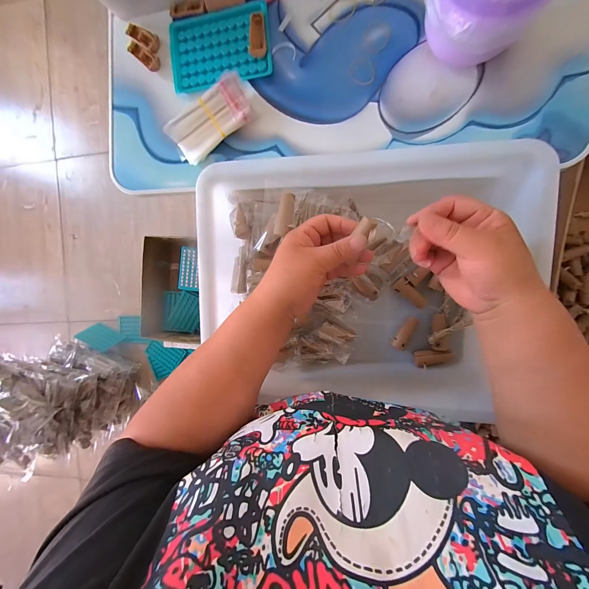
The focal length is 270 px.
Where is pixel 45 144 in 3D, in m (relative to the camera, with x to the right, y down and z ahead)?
(-0.983, -0.594, 1.063)

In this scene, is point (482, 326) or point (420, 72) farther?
point (420, 72)

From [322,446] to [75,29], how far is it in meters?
1.594

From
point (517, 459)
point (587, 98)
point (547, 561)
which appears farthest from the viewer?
point (587, 98)

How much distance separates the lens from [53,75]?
3.374ft

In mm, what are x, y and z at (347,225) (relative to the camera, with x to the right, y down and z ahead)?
(57, -74, 291)

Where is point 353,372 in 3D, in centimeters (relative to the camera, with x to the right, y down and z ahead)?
(8.2, 10.8, 37.6)

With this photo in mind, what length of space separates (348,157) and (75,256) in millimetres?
1117

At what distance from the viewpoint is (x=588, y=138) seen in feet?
0.954

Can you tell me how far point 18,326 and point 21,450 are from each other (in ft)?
2.115

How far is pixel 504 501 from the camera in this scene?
17.0 centimetres

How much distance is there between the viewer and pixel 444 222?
0.226 meters

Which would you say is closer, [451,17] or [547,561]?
[547,561]

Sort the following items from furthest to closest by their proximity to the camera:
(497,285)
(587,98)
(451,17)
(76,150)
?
(76,150), (587,98), (451,17), (497,285)

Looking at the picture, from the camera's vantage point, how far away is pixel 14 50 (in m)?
1.073

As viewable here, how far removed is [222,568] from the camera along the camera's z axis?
154 mm

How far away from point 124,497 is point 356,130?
43.2 centimetres

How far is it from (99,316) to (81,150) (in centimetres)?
65.9

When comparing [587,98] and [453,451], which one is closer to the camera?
[453,451]

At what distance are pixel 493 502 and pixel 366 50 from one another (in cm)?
46.1

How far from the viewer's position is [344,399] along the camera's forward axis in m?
0.263

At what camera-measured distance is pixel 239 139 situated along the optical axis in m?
0.350

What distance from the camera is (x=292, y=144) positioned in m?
0.343
